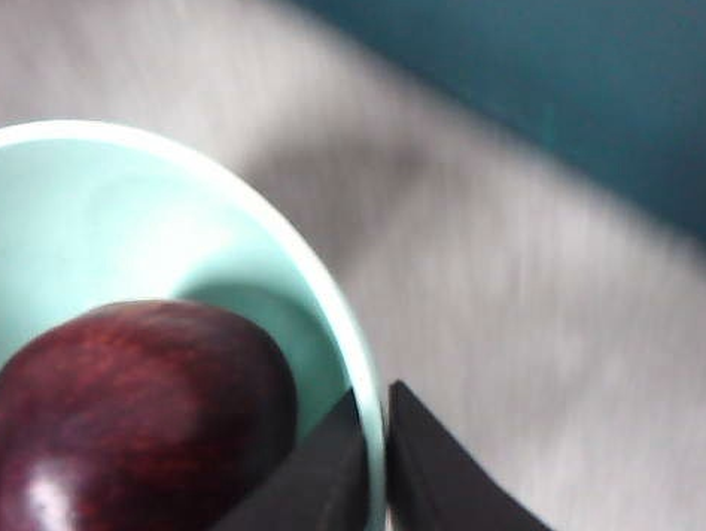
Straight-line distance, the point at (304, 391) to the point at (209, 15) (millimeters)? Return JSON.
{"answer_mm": 126}
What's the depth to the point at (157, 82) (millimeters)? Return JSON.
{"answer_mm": 214}
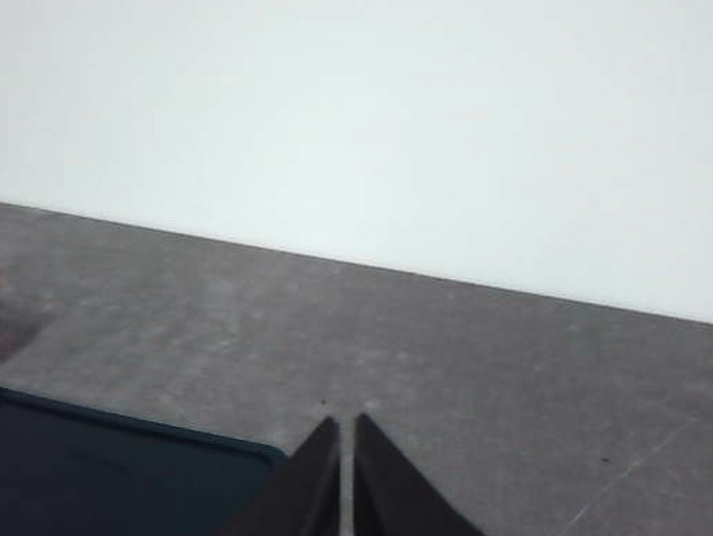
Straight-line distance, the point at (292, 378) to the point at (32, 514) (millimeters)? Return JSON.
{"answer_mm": 221}
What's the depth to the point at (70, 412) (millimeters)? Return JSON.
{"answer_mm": 460}
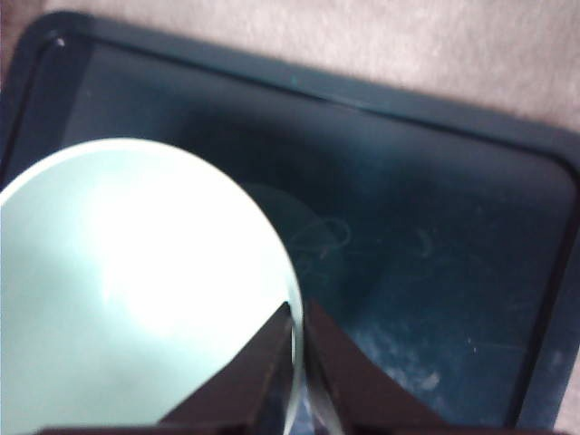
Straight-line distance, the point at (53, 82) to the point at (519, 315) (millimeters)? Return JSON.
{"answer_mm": 228}
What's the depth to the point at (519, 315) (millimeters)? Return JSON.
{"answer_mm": 151}
